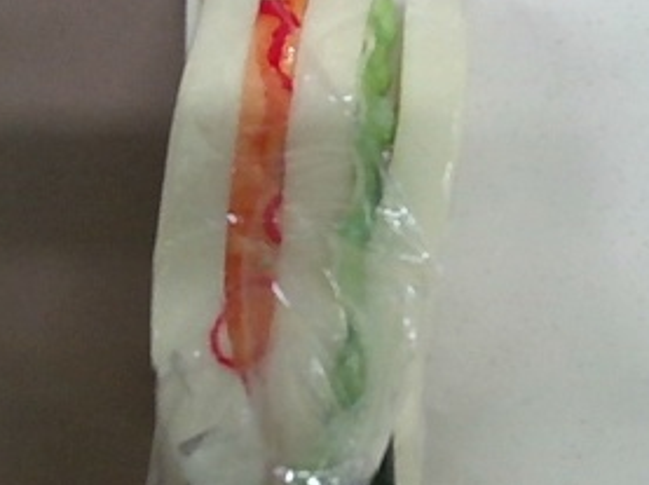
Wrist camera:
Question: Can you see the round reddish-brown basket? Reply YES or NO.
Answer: NO

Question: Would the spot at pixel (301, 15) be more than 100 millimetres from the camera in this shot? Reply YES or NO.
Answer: YES

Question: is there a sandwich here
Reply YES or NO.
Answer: YES

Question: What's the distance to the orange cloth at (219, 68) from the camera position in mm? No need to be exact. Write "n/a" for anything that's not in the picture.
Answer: n/a

